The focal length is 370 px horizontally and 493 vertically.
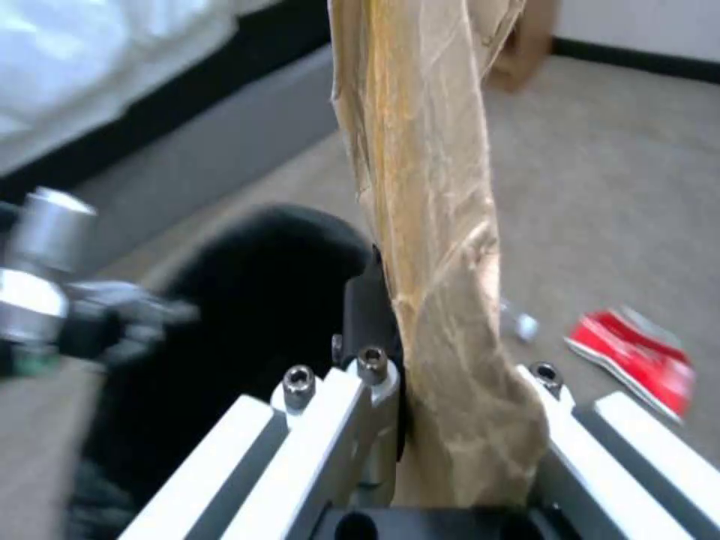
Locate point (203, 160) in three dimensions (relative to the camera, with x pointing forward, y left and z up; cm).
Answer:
(93.1, 40.4, 21.6)

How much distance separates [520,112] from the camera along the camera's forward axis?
3.754 feet

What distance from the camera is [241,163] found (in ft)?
3.287

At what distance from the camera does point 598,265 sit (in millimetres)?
747

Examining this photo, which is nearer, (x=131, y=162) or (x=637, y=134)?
(x=131, y=162)

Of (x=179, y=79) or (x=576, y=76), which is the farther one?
(x=576, y=76)

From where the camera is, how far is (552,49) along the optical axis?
4.478ft

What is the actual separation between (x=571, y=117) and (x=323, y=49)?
2.492 ft

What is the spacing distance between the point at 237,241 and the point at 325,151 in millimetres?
803

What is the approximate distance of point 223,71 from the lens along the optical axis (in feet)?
2.928

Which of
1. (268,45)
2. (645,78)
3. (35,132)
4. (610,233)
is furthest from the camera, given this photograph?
(645,78)

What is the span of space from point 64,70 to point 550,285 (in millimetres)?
933

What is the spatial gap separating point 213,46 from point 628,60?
131.8cm

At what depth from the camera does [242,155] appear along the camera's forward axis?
3.256 ft

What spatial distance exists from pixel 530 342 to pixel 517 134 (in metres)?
0.593

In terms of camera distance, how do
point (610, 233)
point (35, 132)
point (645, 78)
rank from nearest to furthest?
point (35, 132) < point (610, 233) < point (645, 78)

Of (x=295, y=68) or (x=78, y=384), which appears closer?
(x=78, y=384)

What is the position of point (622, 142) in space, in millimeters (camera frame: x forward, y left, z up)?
(998, -716, 270)

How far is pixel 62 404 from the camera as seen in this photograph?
67.1cm

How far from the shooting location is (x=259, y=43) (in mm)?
936

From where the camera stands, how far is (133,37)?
68.0 cm

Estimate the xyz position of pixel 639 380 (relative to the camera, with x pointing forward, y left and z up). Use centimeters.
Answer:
(58.0, -44.3, -12.9)

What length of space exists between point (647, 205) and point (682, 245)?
0.368 ft
